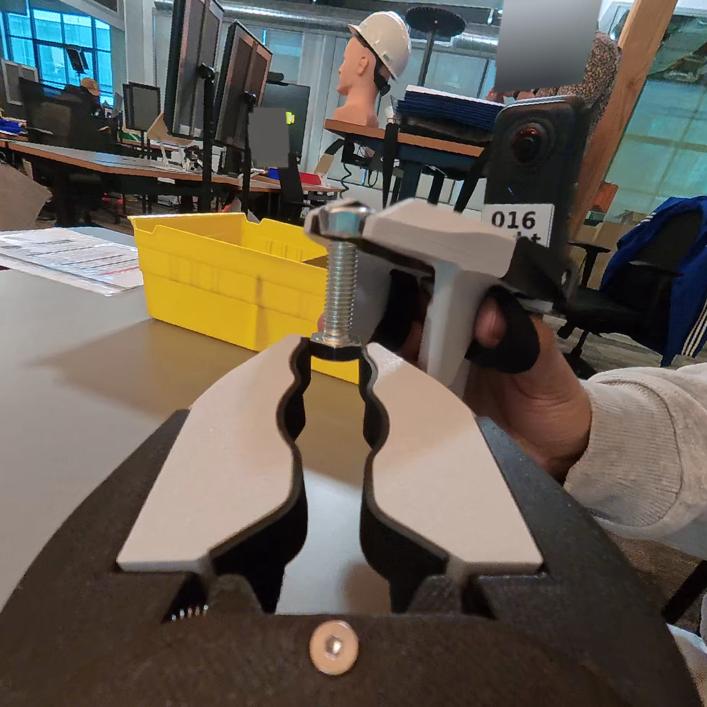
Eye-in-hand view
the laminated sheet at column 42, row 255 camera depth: 557 mm.
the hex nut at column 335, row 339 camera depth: 126 mm.
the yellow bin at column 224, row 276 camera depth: 380 mm.
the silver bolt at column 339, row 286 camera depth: 123 mm.
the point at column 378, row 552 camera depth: 73 mm.
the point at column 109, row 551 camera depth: 62 mm.
